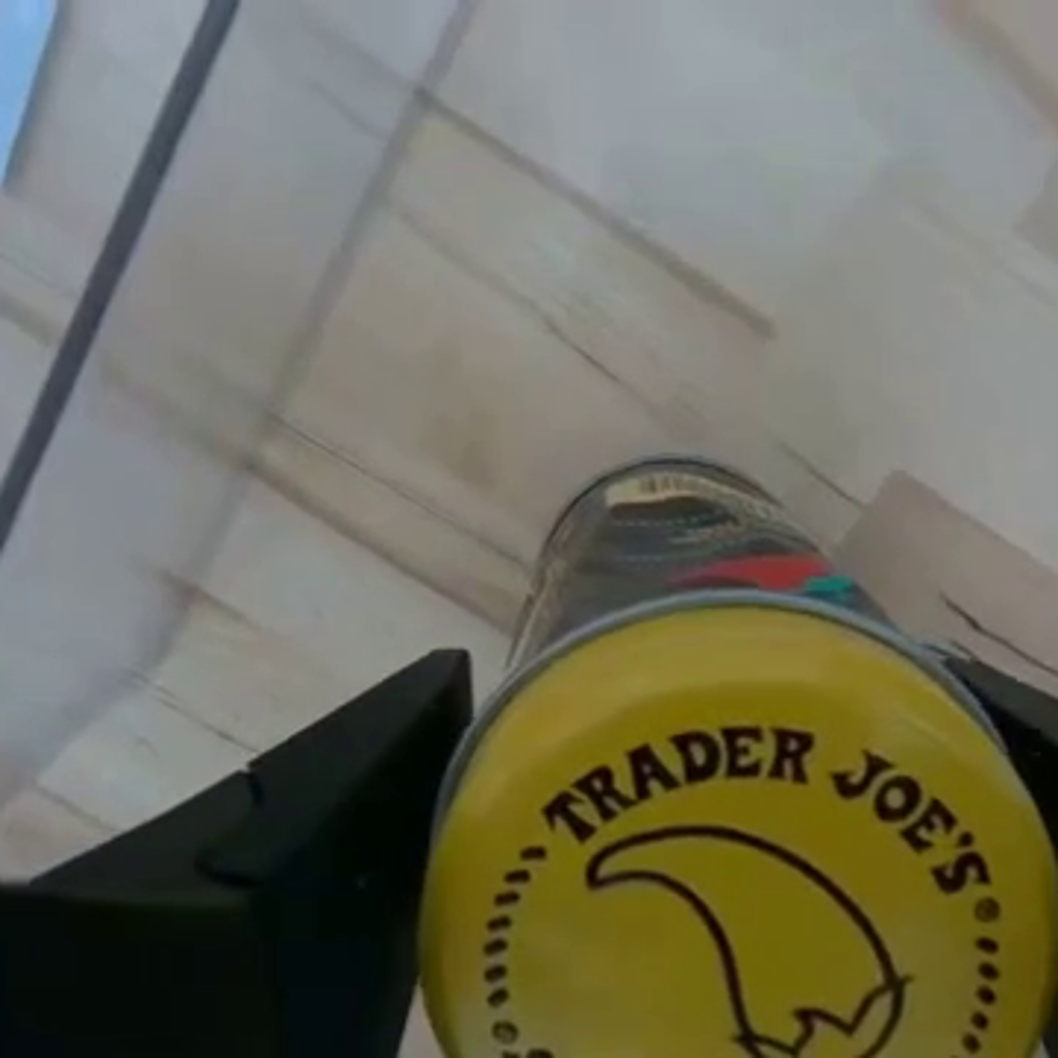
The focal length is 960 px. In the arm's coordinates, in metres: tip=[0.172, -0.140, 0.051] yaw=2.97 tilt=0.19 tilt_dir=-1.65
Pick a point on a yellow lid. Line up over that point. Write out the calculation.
Yellow lid: pixel (742, 853)
Going straight down, the gripper lands at: (710, 695)
Error right in the image ~ -0.001 m
Error up in the image ~ 0.003 m
Image right, in the arm's axes = (cos(yaw), sin(yaw)) = (cos(2.97), sin(2.97)) = (-0.985, 0.171)
Image up, in the arm's axes = (-sin(yaw), cos(yaw)) = (-0.171, -0.985)
Move = error right * image right + error up * image up = -0.001 * (-0.985, 0.171) + 0.003 * (-0.171, -0.985) = (0.000, -0.003) m
Target = tip + move = (0.172, -0.140) + (0.000, -0.003) = (0.172, -0.143) m
Distance to move = sqrt(0.000**2 + (-0.003)**2) = 0.003 m
Lined up before moving (within 0.02 m)? 0.003 < 0.02, so yes
